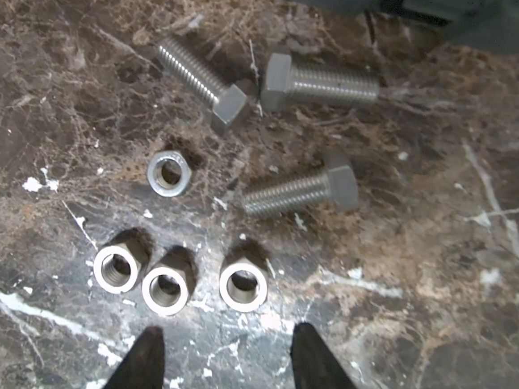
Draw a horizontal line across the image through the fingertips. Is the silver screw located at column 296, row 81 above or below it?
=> above
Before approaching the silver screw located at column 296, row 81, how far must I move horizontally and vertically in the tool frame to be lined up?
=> right: 28 millimeters / up: 62 millimeters
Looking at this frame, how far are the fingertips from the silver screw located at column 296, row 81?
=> 95 millimeters
